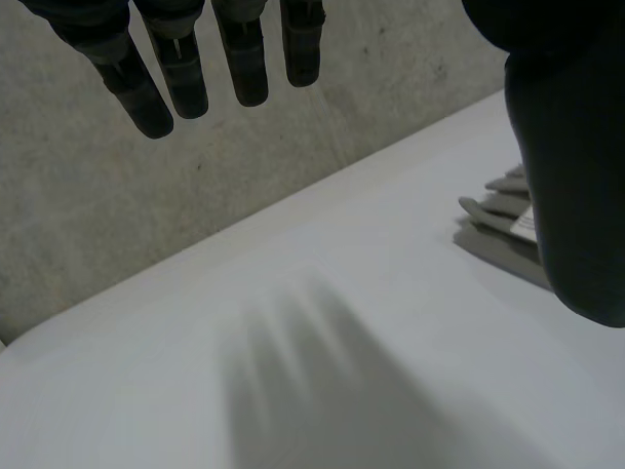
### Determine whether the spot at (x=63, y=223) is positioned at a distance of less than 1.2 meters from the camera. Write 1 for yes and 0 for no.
1

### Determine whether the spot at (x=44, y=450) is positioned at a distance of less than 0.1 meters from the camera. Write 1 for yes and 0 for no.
0

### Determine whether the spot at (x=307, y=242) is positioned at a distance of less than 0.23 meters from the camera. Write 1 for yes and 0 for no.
0

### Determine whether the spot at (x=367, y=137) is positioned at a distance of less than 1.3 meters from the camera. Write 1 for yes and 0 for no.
1

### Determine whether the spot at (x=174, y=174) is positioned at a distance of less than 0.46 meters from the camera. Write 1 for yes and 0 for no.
0

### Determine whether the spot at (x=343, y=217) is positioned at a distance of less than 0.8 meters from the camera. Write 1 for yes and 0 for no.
1

